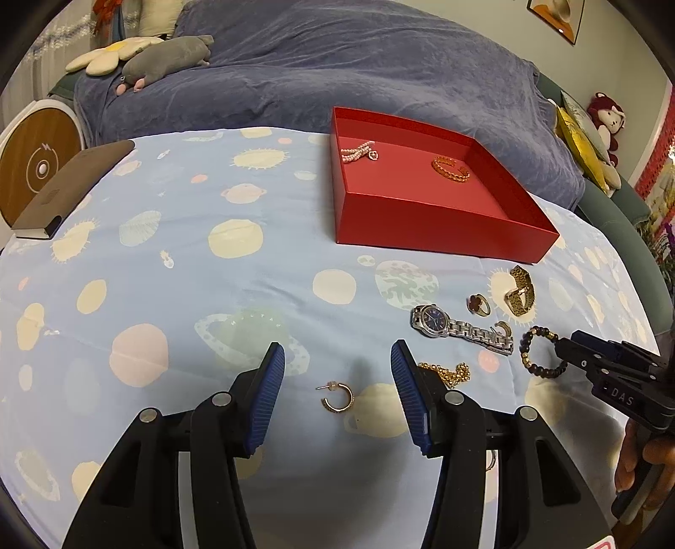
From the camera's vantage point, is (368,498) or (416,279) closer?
(368,498)

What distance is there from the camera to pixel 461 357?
0.164 meters

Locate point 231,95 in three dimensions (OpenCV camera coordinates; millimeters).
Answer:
(-328, -573, 594)

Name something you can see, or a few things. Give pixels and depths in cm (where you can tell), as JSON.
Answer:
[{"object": "gold hoop earring", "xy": [336, 397]}, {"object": "gold chain", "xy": [451, 373]}, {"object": "blue blanket", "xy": [337, 63], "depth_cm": 78.3}, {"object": "brown notebook", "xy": [72, 189]}]

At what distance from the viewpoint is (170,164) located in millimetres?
252

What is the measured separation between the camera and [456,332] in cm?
17.3

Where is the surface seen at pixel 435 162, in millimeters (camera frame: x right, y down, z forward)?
(140, -176, 333)

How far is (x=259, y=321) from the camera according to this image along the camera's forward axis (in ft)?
0.514

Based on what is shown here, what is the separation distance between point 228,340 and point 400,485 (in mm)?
131

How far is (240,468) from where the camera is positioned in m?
0.103

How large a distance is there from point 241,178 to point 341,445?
0.255m

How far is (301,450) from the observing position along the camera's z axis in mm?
115

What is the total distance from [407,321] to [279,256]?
10.3 centimetres

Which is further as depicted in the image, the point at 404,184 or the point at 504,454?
the point at 404,184

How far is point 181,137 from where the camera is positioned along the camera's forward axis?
0.979 feet

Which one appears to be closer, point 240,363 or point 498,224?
point 240,363

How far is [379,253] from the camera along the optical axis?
0.210m

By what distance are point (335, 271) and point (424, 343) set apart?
0.081 meters
